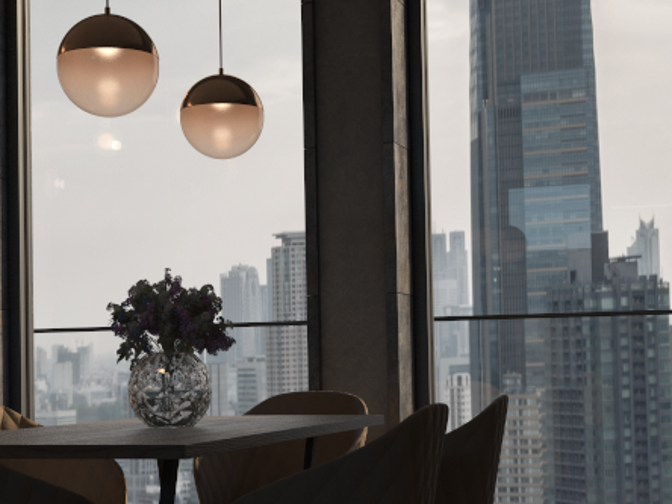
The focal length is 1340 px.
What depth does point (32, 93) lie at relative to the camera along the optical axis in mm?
6203

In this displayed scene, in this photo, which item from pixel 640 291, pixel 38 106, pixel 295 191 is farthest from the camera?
pixel 38 106

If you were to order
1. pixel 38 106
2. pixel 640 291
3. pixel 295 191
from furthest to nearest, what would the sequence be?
1. pixel 38 106
2. pixel 295 191
3. pixel 640 291

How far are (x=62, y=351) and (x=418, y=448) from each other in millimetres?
3640

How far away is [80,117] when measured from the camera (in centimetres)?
612

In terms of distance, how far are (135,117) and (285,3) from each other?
0.85 m

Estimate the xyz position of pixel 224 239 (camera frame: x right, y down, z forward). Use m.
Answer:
(-0.49, -0.05, 5.86)

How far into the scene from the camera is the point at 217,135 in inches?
147

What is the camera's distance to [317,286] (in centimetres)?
540

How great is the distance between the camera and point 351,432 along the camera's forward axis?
14.4ft

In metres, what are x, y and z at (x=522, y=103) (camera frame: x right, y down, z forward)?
(0.76, -0.60, 5.51)

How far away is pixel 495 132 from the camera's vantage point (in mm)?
5534

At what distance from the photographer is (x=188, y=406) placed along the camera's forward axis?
3.33 m

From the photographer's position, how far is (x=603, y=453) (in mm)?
5304

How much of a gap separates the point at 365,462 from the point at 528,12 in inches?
130

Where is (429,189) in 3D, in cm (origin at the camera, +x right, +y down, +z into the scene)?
(39, -26, 560)

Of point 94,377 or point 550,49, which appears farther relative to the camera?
point 94,377

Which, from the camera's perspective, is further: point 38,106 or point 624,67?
point 38,106

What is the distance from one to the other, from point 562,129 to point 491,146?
0.30 m

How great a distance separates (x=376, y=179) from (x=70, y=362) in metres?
1.71

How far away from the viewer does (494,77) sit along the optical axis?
555 cm

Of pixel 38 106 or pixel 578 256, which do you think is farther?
pixel 38 106

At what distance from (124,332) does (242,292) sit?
2383 mm
